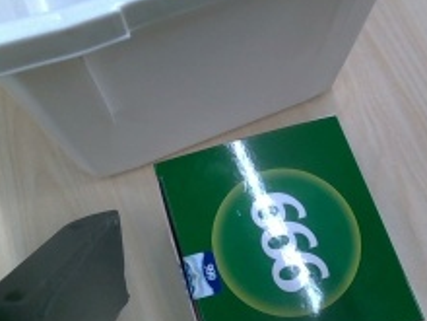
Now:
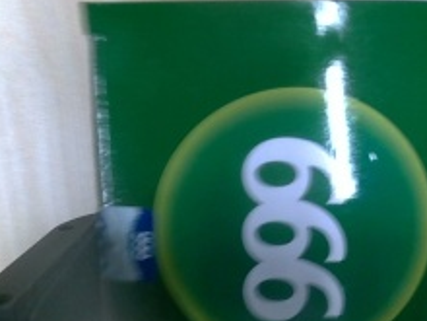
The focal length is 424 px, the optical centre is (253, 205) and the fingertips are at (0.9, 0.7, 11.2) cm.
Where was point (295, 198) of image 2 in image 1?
[281, 221]
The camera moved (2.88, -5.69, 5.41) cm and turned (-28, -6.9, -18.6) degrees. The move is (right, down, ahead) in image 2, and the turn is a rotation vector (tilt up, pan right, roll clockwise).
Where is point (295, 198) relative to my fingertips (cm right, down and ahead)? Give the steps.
In image 1: (281, 221)
Lens distortion: small
Without the rotation = (281, 221) rotated by (28, 6.9, 18.6) degrees = (368, 21)
Disparity in y = 21 - 198 = -177 px
Pixels from centre = 21 - 205 = -184 px
Depth = (focal length * move down - pixels from centre * move ahead) / disparity = (424 * (-5.69) - (-184) * 5.41) / (-177) = (-2412.56 - (-995.44)) / (-177) = -1417.12 / (-177) = 8.0 cm
Right of the camera = (x - centre x) * depth / focal length = (295 - 253) * 8.0 / 424 = 0.8 cm
Down from the camera = (y - centre y) * depth / focal length = (198 - 205) * 8.0 / 424 = -0.1 cm
From the fingertips = (right, down, depth) - fingertips = (0.8, -0.1, 8.0) - (0.9, 0.7, 11.2) = (-0.1, -0.8, -3.2) cm
Is that point where the fingertips would close? maybe
